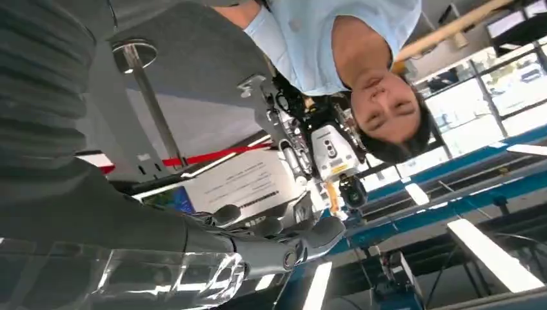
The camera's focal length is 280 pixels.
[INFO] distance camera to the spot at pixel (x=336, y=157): 190.4 centimeters
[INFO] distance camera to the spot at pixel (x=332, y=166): 191.2 centimeters
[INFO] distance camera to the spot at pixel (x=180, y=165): 192.6 centimeters
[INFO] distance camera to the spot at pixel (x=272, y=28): 73.4 centimeters
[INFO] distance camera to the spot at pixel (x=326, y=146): 191.1 centimeters
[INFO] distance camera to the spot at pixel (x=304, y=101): 200.9 centimeters
